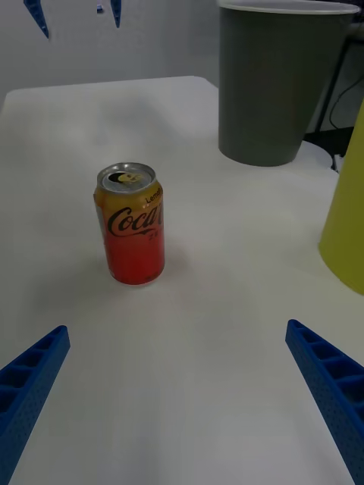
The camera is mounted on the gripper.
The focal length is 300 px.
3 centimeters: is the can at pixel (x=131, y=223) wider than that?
yes
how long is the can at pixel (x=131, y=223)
12.9 centimeters
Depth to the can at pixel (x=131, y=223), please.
26.9 centimeters
